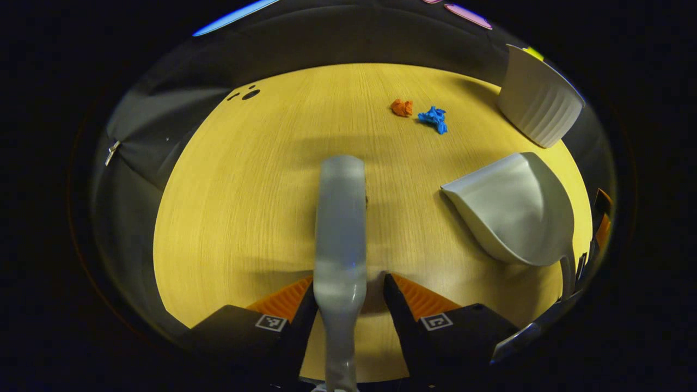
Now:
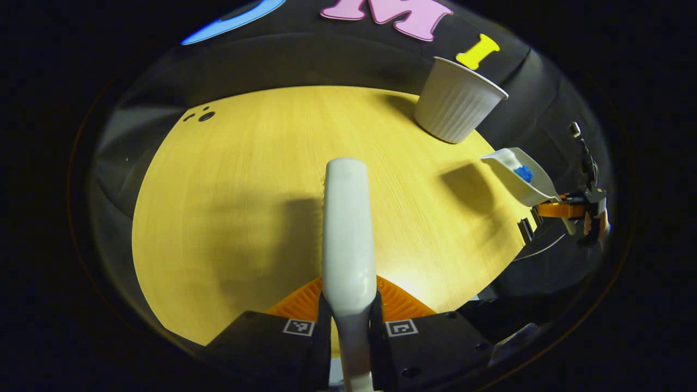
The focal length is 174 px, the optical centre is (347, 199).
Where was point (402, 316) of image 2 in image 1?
on the gripper
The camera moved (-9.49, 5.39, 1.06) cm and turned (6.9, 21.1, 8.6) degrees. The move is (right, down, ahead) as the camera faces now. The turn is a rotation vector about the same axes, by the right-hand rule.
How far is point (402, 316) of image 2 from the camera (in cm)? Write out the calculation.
Match in image 1: it moves with the camera, so can't triangulate
Depth ≈ 7.5 cm
